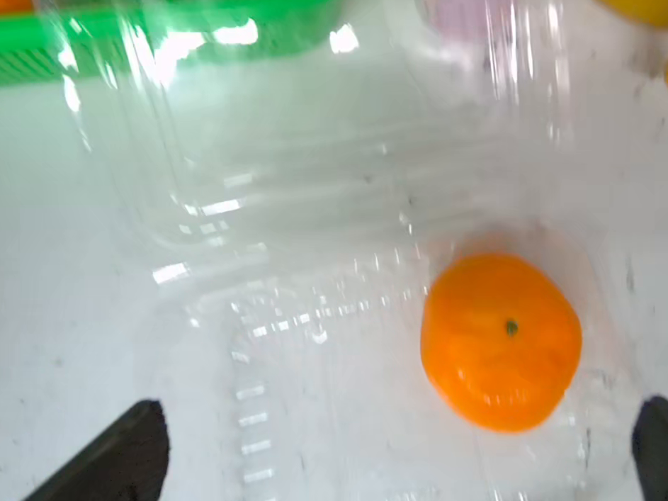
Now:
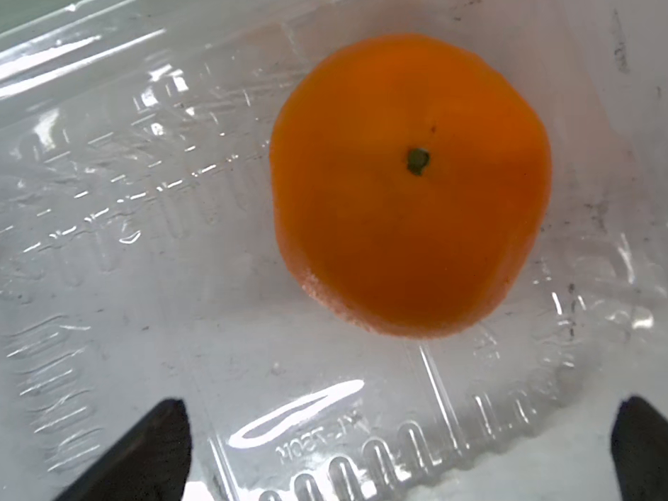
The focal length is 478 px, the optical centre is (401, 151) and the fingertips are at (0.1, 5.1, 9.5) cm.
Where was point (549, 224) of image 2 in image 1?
[577, 382]
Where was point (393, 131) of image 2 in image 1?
[499, 309]
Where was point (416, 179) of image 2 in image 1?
[510, 338]
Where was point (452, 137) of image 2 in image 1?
[530, 318]
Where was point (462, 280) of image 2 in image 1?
[528, 400]
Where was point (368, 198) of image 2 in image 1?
[483, 343]
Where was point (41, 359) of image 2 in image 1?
[249, 405]
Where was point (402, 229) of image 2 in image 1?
[499, 364]
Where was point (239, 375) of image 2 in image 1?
[366, 444]
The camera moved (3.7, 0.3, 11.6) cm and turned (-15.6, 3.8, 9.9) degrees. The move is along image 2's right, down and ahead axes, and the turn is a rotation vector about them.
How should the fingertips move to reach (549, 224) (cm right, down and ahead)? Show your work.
Match in image 1: (577, 382)
Lens distortion: small, but non-square pixels can throw off triangulation
Depth: about 16.3 cm
Right of the camera: about 5.1 cm
Down from the camera: about 2.3 cm
From the fingertips = (right, down, depth) - fingertips = (5.1, 2.3, 16.3) - (0.1, 5.1, 9.5) = (5.0, -2.8, 6.8) cm
If I closed now, would that point be between the fingertips? no
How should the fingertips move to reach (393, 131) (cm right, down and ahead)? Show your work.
Match in image 1: (499, 309)
Lens distortion: small
Without the rotation = (499, 309) rotated by (15.6, -3.8, -9.9) degrees = (476, 158)
Shift in x = 476 - 393 = 83 px
Pixels from centre = 476 - 401 = 75 px
Depth = (focal length * move right - pixels from centre * move ahead) / shift = (478 * 3.7 - 75 * 11.6) / 83 = (1768.6 - 870) / 83 = 898.6 / 83 = 10.8 cm
Right of the camera = (x - centre x) * depth / focal length = (393 - 401) * 10.8 / 478 = -0.2 cm
Down from the camera = (y - centre y) * depth / focal length = (131 - 151) * 10.8 / 478 = -0.5 cm
From the fingertips = (right, down, depth) - fingertips = (-0.2, -0.5, 10.8) - (0.1, 5.1, 9.5) = (-0.3, -5.6, 1.3) cm
If I closed now, would that point be between the fingertips? no
